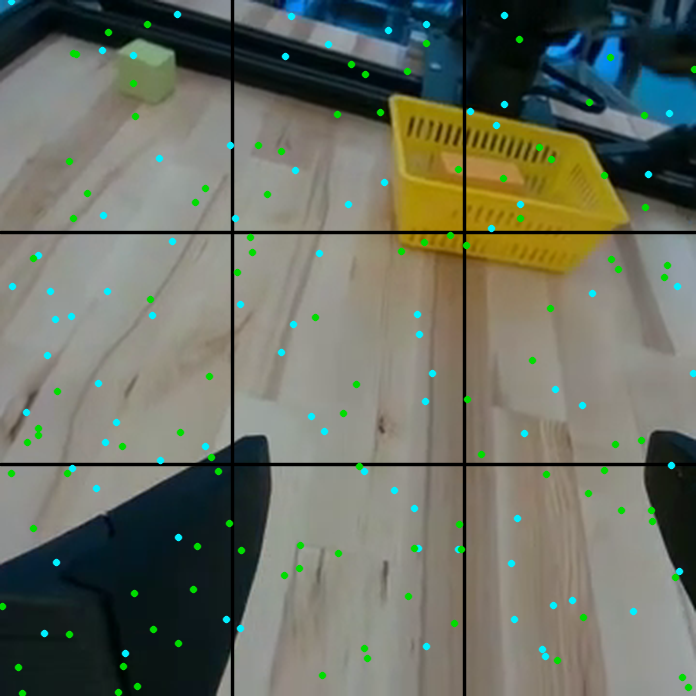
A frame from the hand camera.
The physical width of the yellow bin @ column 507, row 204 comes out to 155 mm.
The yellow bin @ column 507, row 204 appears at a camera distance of 387 mm.
